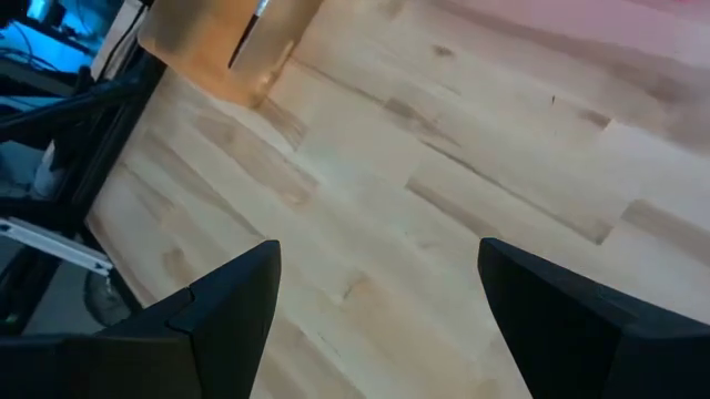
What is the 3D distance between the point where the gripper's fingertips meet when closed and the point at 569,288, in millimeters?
49

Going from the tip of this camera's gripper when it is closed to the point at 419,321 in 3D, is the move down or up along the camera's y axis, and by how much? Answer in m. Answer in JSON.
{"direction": "down", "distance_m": 0.091}

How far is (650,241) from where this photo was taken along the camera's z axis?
10.00 inches

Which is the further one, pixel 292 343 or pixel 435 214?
pixel 292 343

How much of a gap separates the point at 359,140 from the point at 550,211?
7.25 inches

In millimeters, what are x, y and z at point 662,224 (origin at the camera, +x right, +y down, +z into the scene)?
(218, 20, 253)

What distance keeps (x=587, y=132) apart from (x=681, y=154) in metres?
0.060

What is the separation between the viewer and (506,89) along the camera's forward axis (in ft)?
1.028

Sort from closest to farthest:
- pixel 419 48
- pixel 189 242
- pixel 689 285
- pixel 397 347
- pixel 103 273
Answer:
pixel 689 285 < pixel 397 347 < pixel 419 48 < pixel 189 242 < pixel 103 273

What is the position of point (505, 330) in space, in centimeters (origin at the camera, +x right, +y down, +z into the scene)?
(4.0, 3.5, 9.4)

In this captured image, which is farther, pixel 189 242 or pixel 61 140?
pixel 61 140

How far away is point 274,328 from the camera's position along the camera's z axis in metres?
0.378

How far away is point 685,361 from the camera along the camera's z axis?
49mm

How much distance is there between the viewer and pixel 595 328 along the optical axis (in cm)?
6.3

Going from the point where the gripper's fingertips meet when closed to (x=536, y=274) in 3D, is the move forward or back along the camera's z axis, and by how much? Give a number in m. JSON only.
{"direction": "back", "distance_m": 0.029}

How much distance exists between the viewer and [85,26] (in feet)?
6.851

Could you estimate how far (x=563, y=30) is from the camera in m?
0.300

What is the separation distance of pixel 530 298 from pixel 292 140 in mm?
352

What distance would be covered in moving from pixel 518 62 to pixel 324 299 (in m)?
0.281

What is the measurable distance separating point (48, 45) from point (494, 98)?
2494 mm

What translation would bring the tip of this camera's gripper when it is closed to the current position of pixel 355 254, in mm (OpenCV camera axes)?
(-8, 37, 243)

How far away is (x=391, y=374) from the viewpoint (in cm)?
31.9

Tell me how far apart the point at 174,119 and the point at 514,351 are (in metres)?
0.524

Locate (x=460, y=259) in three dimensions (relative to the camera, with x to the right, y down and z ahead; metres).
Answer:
(0.092, 0.054, 0.308)

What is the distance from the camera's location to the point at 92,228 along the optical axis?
547 mm

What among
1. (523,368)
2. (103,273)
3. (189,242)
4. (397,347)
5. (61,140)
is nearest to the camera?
(523,368)

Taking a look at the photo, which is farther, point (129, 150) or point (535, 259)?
point (129, 150)
